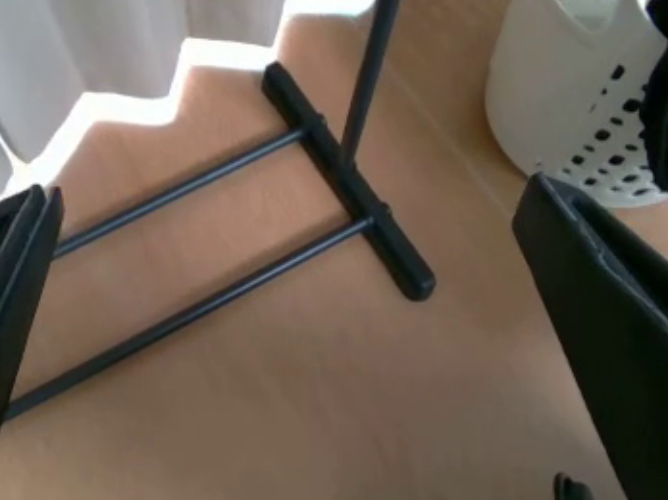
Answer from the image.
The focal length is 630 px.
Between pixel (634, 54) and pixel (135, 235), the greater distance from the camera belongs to pixel (135, 235).
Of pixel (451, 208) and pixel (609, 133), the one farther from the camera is pixel (451, 208).
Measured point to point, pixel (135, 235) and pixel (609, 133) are 604 mm apart.
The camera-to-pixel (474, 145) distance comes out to 963 mm.
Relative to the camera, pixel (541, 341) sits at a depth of 851 mm.
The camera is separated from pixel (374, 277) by 861 mm.
